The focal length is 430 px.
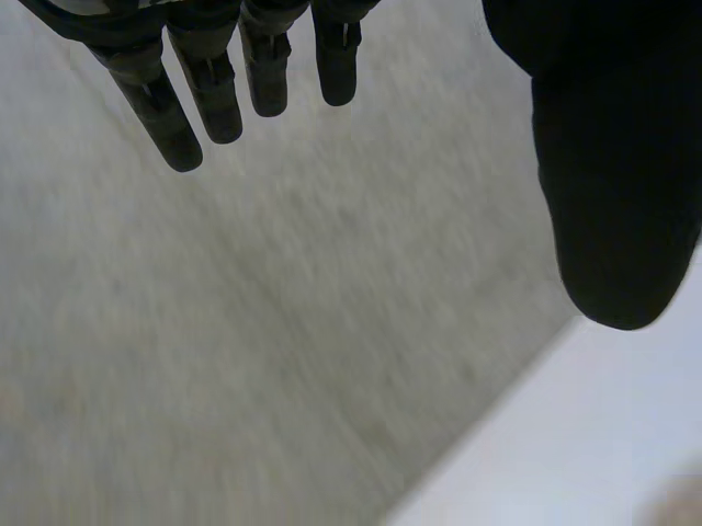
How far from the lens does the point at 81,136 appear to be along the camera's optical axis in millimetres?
621

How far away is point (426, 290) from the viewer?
71.5 cm

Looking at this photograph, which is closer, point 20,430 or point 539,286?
point 20,430

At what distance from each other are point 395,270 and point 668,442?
0.412 metres

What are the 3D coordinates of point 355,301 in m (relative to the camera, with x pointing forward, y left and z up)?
(0.676, -0.006, -0.055)

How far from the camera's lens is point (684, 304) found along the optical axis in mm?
628

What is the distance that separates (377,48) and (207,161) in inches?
15.75

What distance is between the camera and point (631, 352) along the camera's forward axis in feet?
1.992

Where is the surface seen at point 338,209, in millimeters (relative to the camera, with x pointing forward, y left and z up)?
(707, 22, 93)

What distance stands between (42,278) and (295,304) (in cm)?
33.7

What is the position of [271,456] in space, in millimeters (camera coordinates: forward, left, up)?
(585, 110, -260)

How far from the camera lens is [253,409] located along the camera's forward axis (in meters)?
0.594

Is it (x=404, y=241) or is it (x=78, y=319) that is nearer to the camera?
(x=78, y=319)

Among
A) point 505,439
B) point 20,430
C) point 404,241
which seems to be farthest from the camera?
point 404,241

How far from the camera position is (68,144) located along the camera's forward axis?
2.014ft

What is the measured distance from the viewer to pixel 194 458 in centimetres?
55.9

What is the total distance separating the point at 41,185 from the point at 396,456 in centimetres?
63.4

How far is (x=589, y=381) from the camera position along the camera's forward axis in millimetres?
609

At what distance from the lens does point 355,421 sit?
63.0cm

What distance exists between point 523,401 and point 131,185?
67.4 centimetres

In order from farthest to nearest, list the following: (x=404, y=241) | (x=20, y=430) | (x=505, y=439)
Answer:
(x=404, y=241) → (x=505, y=439) → (x=20, y=430)

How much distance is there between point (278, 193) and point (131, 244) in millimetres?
227

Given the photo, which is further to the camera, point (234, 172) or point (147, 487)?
point (234, 172)
